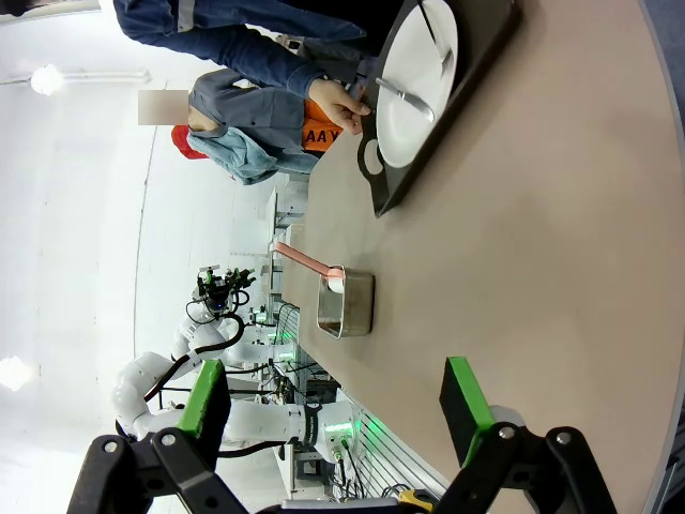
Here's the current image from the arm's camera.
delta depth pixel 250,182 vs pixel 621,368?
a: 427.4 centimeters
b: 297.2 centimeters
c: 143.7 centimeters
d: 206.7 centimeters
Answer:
d: 206.7 centimeters
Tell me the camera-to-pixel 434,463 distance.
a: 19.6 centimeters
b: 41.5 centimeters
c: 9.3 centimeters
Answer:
b: 41.5 centimeters
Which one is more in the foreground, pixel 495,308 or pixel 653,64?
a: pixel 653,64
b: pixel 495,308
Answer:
a: pixel 653,64
